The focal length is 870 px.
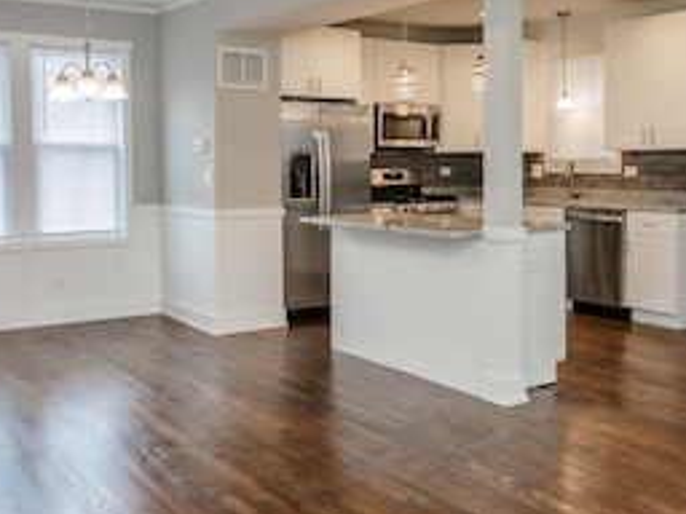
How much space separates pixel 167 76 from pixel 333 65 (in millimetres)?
1397

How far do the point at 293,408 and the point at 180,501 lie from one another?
129 centimetres

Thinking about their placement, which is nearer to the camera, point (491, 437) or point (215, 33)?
point (491, 437)

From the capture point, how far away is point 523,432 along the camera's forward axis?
4188mm

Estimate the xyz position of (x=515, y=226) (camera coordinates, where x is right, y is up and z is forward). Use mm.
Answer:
(929, 169, 4590)

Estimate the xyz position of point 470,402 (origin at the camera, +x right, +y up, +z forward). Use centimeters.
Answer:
(69, -78, 471)

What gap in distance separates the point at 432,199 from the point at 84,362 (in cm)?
375

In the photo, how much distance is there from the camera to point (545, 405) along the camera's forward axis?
4.61m

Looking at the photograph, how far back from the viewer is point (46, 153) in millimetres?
6932

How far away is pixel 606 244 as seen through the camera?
6.97m

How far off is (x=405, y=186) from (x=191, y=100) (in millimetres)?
2168

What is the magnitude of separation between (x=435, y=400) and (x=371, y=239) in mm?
1325

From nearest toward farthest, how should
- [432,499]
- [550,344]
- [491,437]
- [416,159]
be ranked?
1. [432,499]
2. [491,437]
3. [550,344]
4. [416,159]

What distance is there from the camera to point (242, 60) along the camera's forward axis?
6.58 metres

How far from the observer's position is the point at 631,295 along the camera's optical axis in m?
6.86

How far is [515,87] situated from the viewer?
4.55 m

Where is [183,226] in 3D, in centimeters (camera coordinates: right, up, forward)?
(-128, 26, 709)

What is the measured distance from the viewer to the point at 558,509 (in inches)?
129

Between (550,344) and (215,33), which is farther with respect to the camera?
(215,33)

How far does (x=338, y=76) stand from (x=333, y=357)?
9.01 ft

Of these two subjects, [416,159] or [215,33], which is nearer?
[215,33]

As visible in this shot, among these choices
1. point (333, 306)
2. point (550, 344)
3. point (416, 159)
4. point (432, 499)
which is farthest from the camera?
point (416, 159)

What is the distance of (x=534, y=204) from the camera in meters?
8.04
